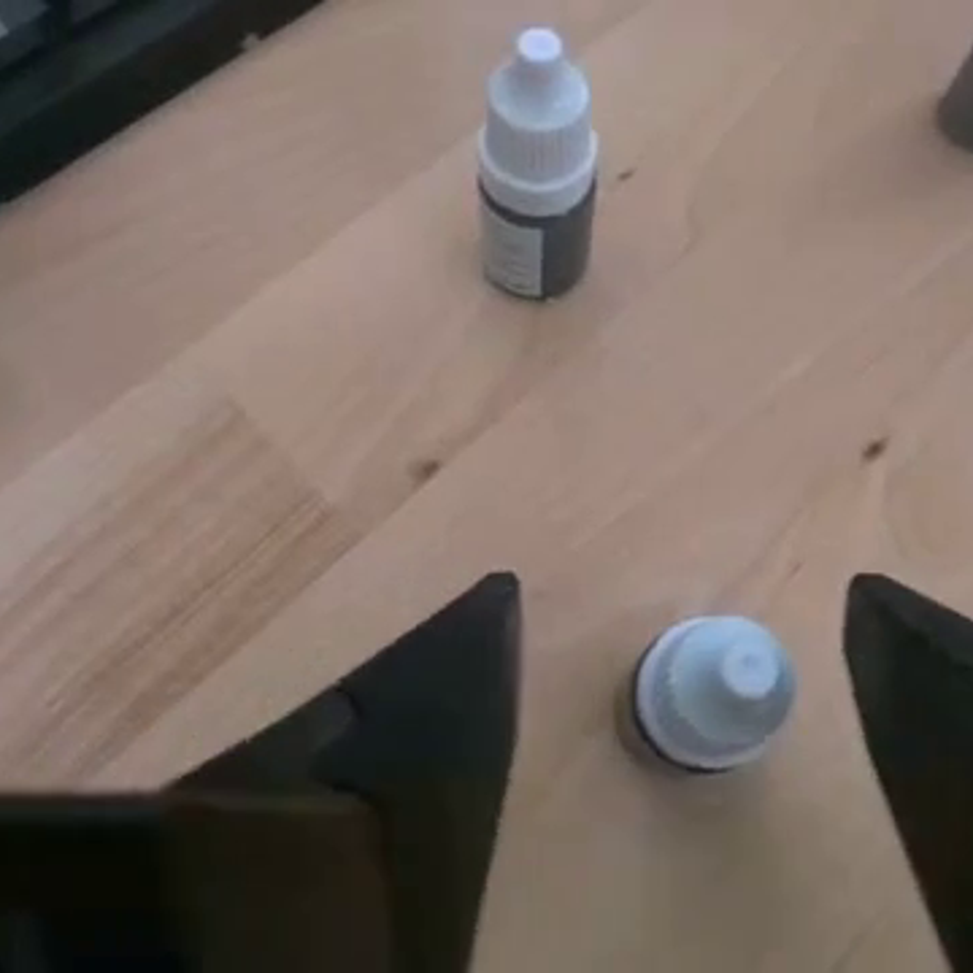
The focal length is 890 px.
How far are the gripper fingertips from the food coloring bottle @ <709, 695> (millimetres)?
14 millimetres
